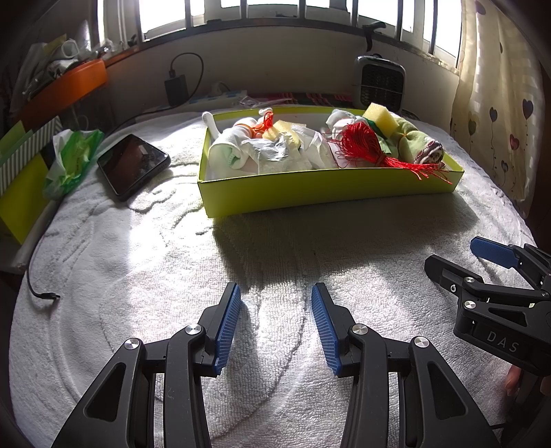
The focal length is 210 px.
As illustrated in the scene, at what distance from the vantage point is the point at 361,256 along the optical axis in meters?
0.141

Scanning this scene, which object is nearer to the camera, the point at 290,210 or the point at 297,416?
the point at 297,416

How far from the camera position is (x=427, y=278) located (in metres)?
0.126

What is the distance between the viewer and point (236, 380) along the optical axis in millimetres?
91

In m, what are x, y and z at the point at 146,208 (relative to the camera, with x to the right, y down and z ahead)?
(-0.120, -0.024, 0.173)

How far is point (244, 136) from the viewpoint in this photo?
0.177m

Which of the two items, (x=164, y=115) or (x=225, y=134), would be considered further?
(x=164, y=115)

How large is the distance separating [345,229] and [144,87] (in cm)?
60.1

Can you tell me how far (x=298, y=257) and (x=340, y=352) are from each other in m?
0.079

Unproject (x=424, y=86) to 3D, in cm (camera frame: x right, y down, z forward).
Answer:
(45.9, -45.4, 40.9)

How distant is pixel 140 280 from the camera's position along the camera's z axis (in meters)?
0.128

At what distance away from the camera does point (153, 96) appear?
1.337 ft

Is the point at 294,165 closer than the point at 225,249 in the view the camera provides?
No

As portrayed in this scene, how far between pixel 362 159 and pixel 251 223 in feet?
0.396

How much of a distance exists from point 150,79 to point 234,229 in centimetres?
54.0

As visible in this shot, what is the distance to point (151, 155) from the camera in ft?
0.688

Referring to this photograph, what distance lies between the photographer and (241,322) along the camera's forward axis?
0.114 metres
